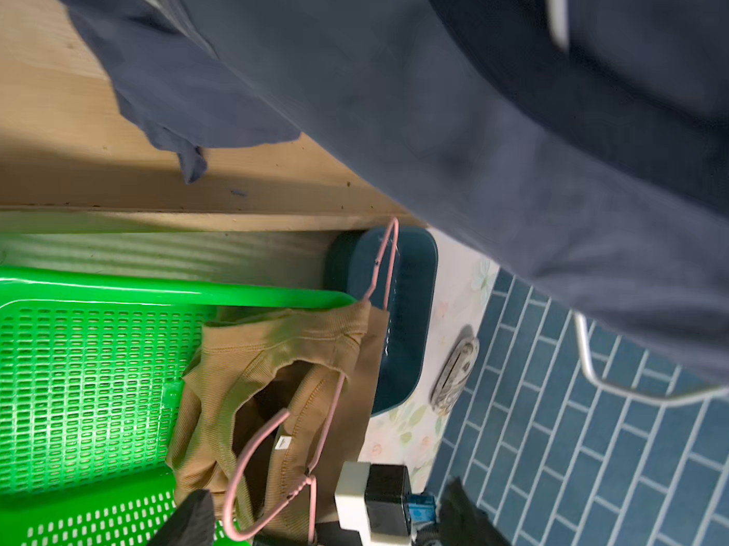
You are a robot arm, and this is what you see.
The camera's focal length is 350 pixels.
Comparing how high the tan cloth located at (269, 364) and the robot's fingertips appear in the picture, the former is higher.
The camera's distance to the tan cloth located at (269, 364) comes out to 31 cm.
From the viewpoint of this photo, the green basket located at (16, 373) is 29 cm away.
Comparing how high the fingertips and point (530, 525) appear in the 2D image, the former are higher.
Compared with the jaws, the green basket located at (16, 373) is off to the left.
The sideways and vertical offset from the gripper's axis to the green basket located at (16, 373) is 26 cm left and 10 cm down.
